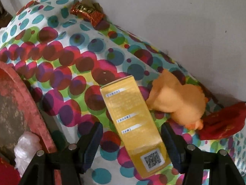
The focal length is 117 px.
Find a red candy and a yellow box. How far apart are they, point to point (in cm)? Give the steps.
Red candy: at (87, 12), depth ≈ 14.6 cm
Yellow box: at (133, 125), depth ≈ 8.7 cm
Gap in the image plane ≈ 17.0 cm
Depth gap = 14.6 - 8.7 = 5.9 cm
Straight-line distance = √(gap in the image plane² + depth gap²) = √(17.0² + 5.9²) = 18.0 cm
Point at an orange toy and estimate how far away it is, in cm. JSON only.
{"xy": [181, 102], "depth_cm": 11.0}
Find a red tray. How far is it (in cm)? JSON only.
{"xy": [36, 113], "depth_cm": 8.2}
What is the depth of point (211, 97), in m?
0.17
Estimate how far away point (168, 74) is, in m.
0.12
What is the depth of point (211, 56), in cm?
11.9
